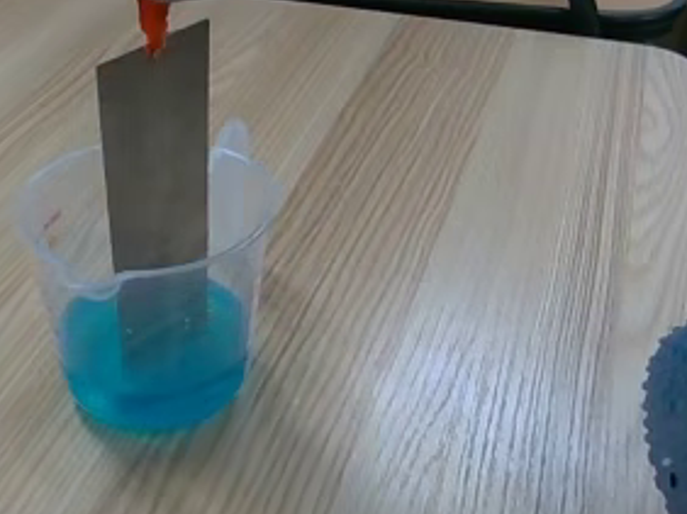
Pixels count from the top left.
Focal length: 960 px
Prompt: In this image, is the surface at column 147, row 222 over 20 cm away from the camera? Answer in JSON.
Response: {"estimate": true}

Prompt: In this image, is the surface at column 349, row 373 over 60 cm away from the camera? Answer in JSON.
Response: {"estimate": false}

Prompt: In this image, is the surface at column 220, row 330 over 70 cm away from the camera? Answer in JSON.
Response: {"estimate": false}

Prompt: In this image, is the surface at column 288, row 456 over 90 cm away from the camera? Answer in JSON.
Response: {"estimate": false}

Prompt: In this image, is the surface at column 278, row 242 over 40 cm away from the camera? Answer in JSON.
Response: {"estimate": true}

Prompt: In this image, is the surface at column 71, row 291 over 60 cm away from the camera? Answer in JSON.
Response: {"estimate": false}

